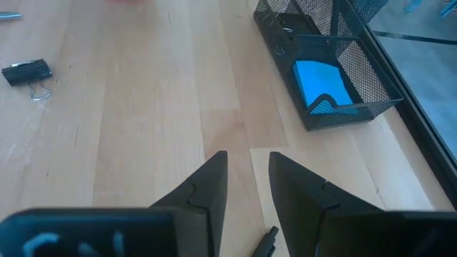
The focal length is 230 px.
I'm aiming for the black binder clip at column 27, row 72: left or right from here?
left

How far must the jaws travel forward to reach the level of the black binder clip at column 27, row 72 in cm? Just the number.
11.9

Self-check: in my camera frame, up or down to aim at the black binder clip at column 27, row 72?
up

